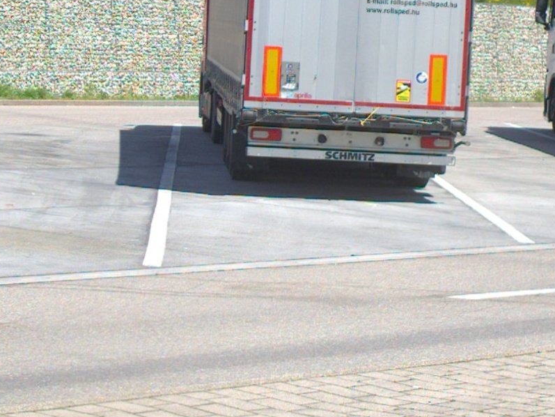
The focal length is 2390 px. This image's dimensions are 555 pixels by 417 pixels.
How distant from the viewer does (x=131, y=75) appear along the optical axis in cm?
5412

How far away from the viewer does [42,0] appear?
52.5m

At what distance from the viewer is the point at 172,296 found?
16.4 m

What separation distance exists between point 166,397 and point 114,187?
662 inches

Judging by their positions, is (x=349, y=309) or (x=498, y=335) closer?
(x=498, y=335)

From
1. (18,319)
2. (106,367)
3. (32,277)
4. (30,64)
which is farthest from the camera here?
(30,64)

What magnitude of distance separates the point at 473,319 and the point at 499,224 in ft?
31.4

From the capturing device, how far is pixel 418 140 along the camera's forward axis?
27004 millimetres

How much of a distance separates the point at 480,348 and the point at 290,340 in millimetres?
1073

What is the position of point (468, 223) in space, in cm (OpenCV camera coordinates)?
(195, 15, 2438)

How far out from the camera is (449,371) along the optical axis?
11.1m

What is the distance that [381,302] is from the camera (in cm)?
1610

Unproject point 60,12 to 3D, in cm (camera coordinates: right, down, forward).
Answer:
(-483, -434, 5289)

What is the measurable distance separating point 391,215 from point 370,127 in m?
5.48

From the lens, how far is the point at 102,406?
403 inches

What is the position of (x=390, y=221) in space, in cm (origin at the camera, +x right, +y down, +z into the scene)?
(114, 13, 2425)

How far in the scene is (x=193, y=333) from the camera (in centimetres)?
1398

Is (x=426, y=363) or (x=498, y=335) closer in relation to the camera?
(x=426, y=363)

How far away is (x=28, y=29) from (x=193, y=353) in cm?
3968

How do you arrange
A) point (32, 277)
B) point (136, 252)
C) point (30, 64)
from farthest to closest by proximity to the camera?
1. point (30, 64)
2. point (136, 252)
3. point (32, 277)

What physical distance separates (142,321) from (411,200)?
12.7 metres

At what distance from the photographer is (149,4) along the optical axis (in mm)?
54846

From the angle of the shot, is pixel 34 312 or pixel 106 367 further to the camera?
pixel 34 312
